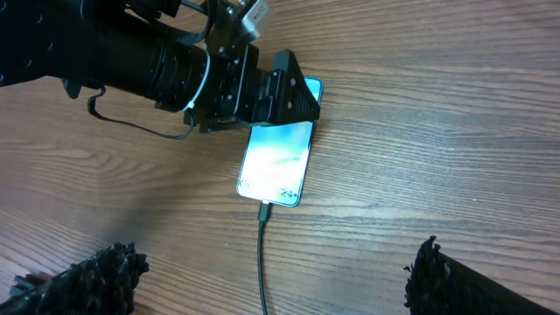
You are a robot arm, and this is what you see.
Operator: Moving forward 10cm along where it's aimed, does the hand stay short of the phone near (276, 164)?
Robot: yes
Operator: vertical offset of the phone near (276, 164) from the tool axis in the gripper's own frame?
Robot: 8.2cm down
